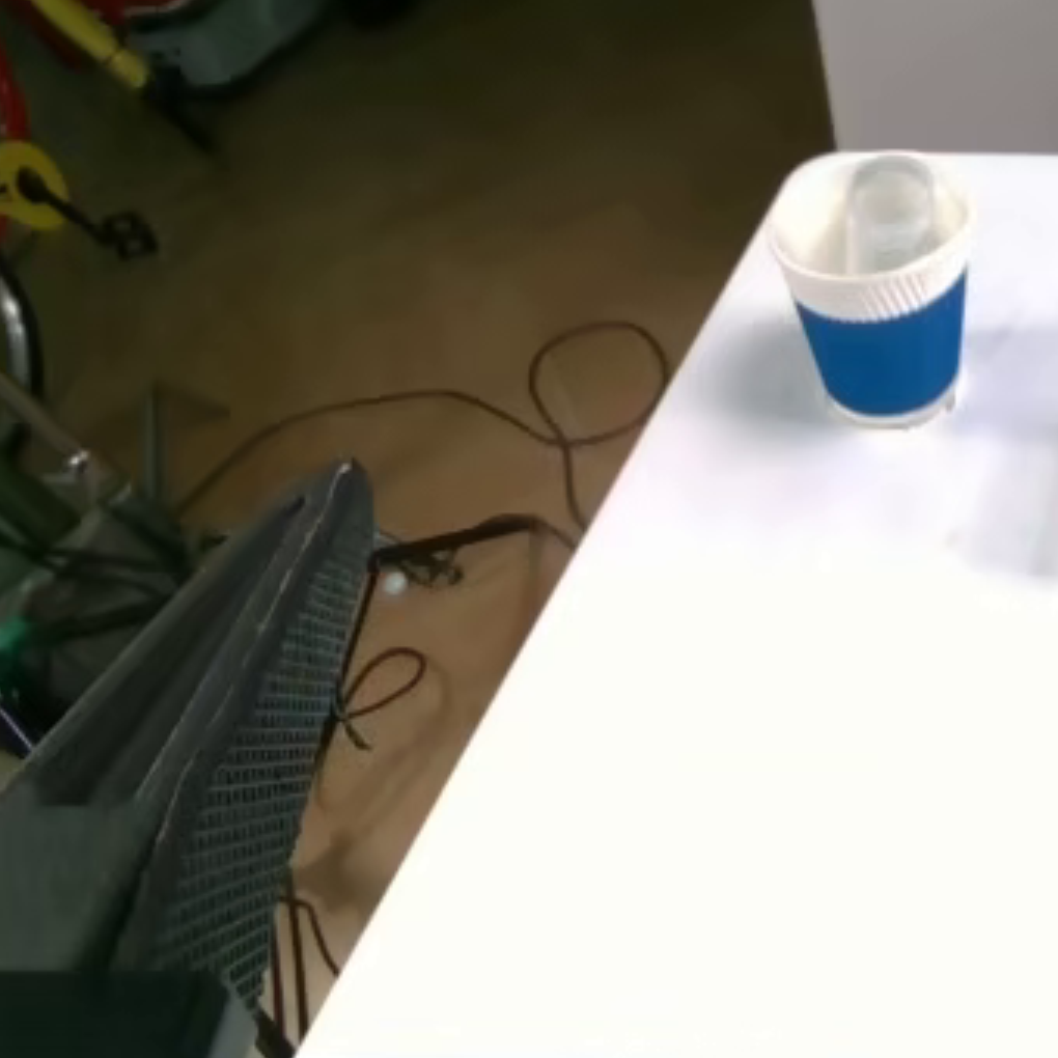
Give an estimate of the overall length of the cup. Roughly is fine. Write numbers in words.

Four inches.

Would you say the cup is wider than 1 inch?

Yep.

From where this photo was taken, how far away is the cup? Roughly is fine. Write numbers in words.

Sixteen inches.

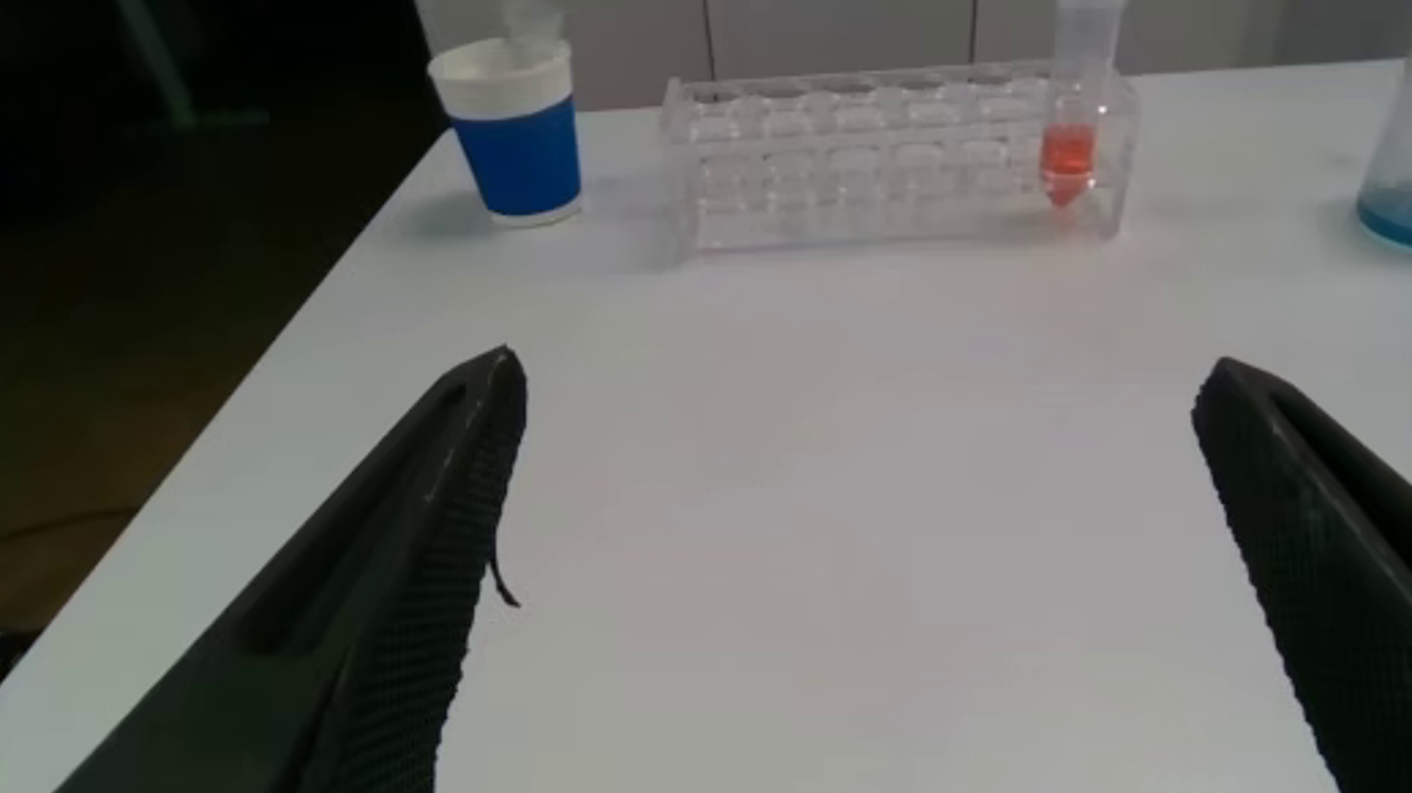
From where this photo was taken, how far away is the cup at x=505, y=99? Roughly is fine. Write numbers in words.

Eighteen inches.

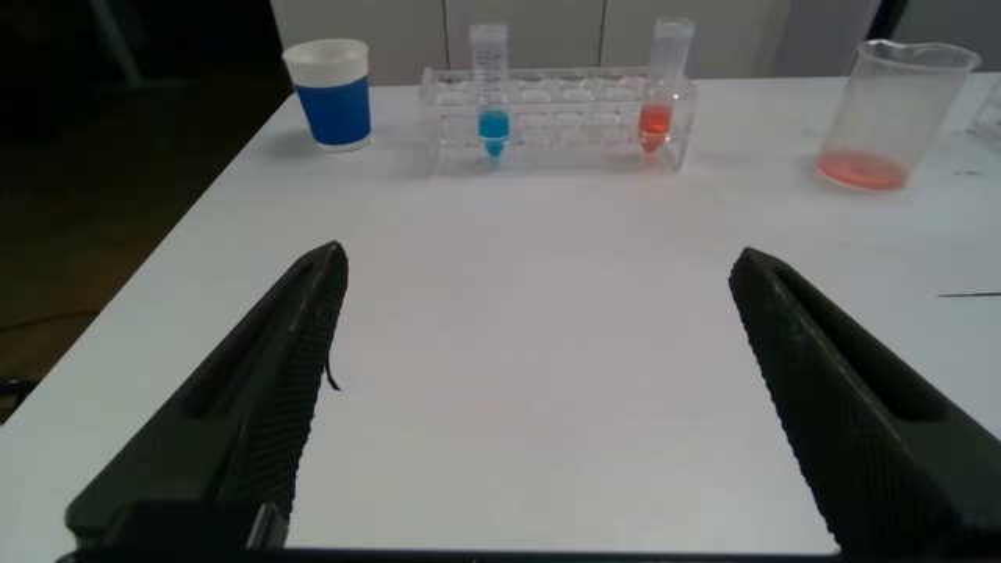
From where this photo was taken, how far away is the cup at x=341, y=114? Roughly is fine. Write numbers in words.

Nineteen inches.

